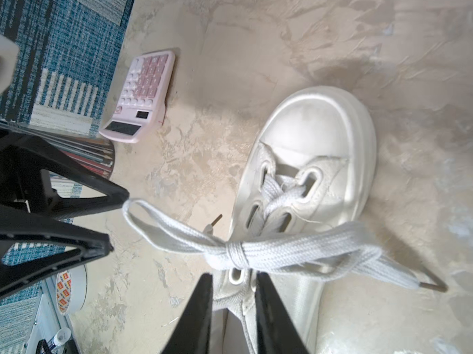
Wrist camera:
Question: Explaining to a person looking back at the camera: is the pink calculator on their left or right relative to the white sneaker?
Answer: right

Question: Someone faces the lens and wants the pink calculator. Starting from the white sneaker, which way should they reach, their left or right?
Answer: right

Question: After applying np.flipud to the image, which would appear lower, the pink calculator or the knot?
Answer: the pink calculator

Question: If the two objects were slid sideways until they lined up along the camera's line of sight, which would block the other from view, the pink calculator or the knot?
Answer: the knot

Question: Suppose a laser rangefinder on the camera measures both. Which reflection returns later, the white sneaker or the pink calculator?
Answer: the pink calculator

